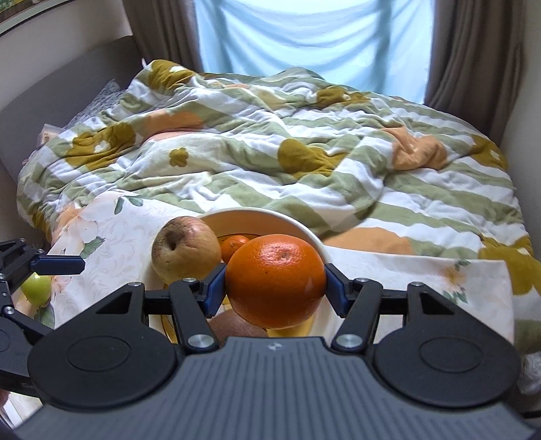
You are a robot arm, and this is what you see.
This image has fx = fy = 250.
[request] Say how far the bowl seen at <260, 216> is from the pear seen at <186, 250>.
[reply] In the real scene, the bowl seen at <260, 216> and the pear seen at <186, 250> are separated by 9.6 centimeters, point to point.
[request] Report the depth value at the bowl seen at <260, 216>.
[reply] Measured from the camera, the bowl seen at <260, 216> is 27.7 centimeters away.
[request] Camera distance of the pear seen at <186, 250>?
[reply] The depth of the pear seen at <186, 250> is 21.0 centimeters.
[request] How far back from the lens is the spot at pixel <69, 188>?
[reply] The spot at pixel <69, 188> sits 68.8 centimeters from the camera.
